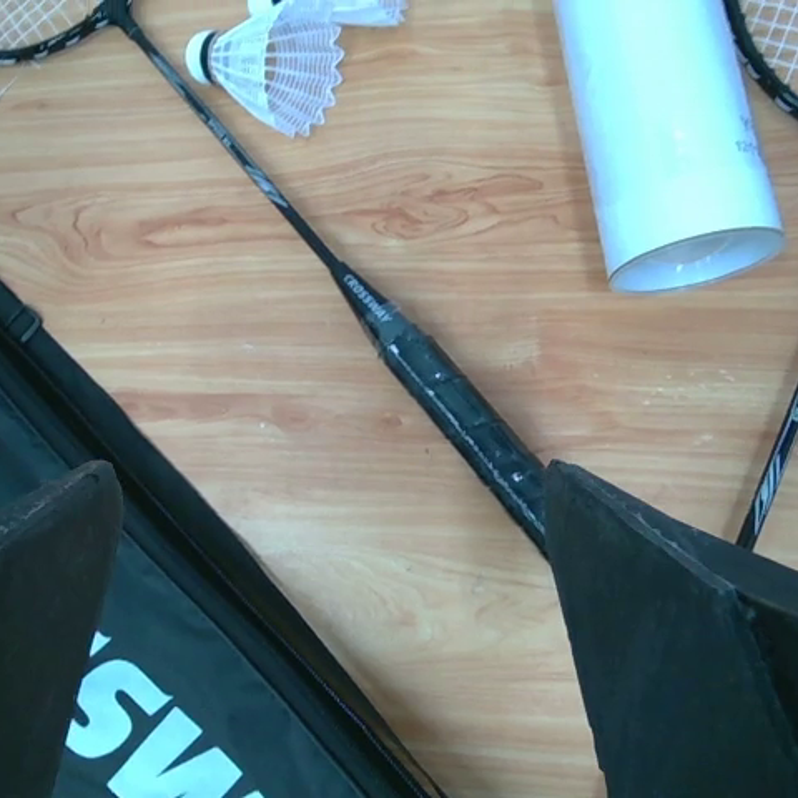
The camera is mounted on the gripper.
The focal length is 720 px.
If someone wants the gripper to back off from the white cylindrical tube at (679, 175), which way, right or left, should they move it in the camera's view? Answer: left
Which of the white feather shuttlecock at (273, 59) or the white cylindrical tube does not have the other one to its left, from the camera's view? Answer: the white feather shuttlecock
Scanning sideways across the image, starting from which edge, right or left, would the white feather shuttlecock turn up sooner? Answer: left
